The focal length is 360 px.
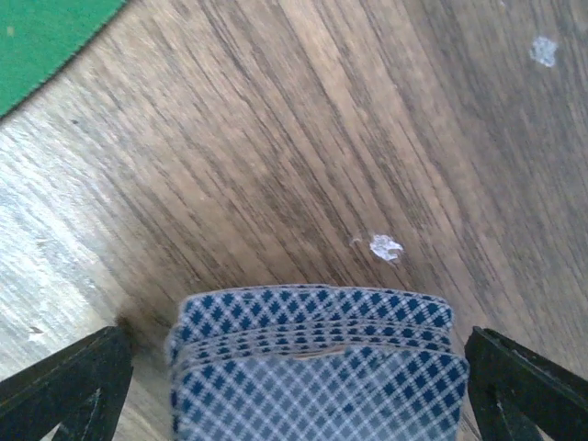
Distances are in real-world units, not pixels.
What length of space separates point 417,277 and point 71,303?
9.6 centimetres

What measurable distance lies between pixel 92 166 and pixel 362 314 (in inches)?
2.86

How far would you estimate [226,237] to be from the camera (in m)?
0.094

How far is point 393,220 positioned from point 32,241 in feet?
0.306

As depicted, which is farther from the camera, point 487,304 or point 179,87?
point 487,304

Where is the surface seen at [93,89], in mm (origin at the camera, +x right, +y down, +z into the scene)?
(-45, -30, 81)

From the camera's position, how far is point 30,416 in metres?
0.061

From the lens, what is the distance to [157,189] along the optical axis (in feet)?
0.291

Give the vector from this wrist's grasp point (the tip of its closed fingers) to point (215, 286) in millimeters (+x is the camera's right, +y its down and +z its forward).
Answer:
(-22, -17, 2)

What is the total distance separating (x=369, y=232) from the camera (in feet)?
0.328

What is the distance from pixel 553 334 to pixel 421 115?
0.089 meters

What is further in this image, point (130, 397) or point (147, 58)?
point (130, 397)

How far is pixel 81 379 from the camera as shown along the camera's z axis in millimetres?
74

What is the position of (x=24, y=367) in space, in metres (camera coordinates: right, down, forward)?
(-0.072, 0.039, 0.095)

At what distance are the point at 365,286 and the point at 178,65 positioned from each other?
0.076 meters

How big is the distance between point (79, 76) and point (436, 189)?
3.69 inches

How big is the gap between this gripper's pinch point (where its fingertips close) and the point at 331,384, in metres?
0.022

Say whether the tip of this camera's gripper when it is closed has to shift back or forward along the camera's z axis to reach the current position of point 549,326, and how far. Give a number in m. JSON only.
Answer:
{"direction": "forward", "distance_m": 0.023}

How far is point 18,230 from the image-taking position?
8.6cm

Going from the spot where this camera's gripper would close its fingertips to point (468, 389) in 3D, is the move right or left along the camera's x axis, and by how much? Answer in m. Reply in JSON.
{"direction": "right", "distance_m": 0.044}

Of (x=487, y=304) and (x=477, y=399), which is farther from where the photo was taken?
(x=487, y=304)

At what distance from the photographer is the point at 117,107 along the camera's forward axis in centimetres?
8.3

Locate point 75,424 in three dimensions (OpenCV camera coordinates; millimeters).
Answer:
(-49, 46, 80)

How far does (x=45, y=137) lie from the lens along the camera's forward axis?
0.082 metres

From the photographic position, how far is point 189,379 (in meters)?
0.068
